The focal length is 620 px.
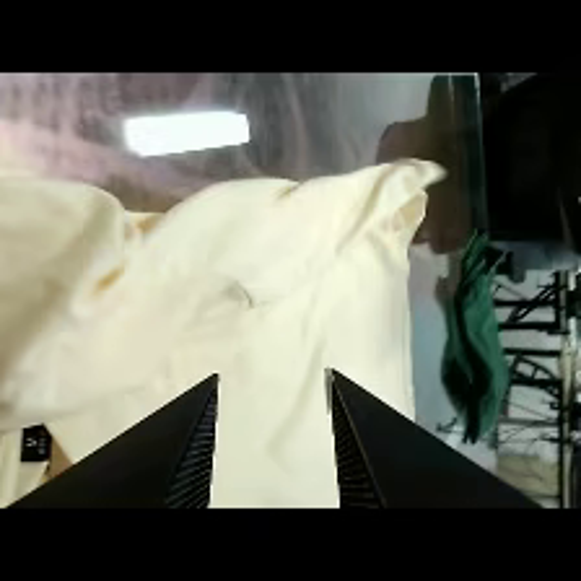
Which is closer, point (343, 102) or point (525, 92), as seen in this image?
point (343, 102)

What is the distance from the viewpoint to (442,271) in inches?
38.91

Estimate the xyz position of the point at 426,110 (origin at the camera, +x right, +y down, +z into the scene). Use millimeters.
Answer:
(233, -285, 932)

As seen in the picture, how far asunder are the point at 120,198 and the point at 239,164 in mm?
141

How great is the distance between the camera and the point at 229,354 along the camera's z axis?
47.2 centimetres

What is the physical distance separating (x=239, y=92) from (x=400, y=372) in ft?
1.488

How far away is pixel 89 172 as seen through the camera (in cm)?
36.2

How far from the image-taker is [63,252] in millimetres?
326

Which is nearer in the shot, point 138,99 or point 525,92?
point 138,99

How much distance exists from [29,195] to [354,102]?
469 mm

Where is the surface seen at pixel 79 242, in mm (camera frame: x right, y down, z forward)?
(-102, -31, 330)

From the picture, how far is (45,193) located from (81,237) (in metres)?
0.029

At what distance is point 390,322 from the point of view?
2.554 ft

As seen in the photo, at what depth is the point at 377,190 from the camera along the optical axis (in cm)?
69.8

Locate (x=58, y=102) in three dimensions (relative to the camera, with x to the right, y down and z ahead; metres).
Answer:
(-0.116, -0.108, 0.340)

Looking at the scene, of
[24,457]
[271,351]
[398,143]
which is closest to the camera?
[24,457]

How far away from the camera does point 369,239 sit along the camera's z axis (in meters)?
0.715

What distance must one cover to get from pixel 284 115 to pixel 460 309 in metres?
0.560

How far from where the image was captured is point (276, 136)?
21.45 inches

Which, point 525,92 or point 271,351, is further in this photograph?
point 525,92

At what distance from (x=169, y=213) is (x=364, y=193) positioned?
0.331 m

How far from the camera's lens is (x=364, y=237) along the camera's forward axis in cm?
70.2

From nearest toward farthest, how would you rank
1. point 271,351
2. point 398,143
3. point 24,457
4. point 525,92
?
point 24,457
point 271,351
point 398,143
point 525,92
